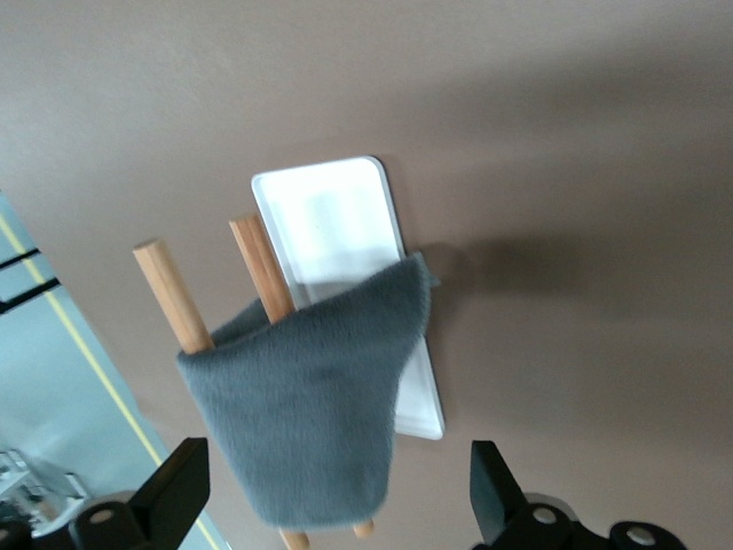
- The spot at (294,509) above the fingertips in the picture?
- no
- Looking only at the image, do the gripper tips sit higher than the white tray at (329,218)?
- no
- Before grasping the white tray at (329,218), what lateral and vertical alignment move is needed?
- 1.9 centimetres to the left, 9.2 centimetres up
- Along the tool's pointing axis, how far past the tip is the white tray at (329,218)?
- 15.6 centimetres
